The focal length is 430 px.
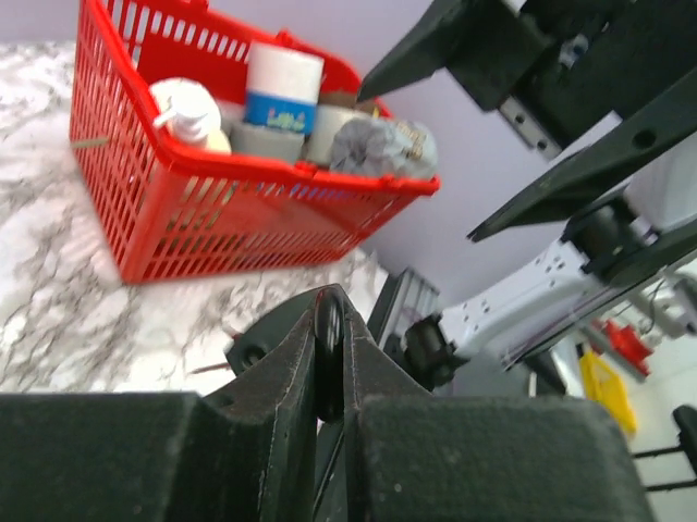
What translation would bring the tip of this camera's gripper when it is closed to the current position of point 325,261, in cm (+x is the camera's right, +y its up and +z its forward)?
(-4.0, 2.7, 60.4)

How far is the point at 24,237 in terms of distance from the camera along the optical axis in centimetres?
47.4

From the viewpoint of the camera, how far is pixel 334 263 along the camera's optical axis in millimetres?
790

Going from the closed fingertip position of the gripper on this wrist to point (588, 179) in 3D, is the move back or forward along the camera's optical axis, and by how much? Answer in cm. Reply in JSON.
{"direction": "forward", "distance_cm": 4.5}

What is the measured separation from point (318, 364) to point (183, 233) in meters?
0.391

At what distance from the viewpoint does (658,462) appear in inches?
87.59

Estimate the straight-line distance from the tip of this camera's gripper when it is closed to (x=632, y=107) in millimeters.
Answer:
180

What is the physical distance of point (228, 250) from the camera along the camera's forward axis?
54.3 centimetres

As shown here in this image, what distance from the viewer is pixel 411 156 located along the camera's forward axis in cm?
58.5

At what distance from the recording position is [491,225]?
0.194 metres

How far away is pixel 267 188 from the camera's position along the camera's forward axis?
45.4cm

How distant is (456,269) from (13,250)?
0.728 metres

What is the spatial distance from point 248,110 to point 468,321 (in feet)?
1.408

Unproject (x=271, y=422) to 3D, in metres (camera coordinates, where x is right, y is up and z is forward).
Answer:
(-0.012, -0.024, 0.066)

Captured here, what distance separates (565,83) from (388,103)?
56.3 centimetres

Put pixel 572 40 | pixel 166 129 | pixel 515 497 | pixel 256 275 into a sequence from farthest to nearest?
pixel 256 275 → pixel 166 129 → pixel 572 40 → pixel 515 497

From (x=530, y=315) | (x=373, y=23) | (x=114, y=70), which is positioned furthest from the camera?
(x=373, y=23)

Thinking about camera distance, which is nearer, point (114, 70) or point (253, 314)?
point (114, 70)

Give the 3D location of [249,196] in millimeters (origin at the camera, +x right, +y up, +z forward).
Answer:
(-108, 74, 452)

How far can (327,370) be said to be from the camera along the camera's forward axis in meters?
0.113

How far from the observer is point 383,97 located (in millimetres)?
751

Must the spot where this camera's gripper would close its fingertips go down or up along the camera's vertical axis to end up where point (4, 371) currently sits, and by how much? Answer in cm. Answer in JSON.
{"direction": "down", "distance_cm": 7.8}

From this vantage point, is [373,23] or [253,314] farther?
[373,23]

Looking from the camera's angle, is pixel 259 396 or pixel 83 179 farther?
pixel 83 179

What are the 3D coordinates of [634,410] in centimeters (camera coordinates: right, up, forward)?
(178.6, -91.2, 266.3)

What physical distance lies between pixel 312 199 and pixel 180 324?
223 millimetres

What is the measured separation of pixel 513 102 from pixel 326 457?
45.7 cm
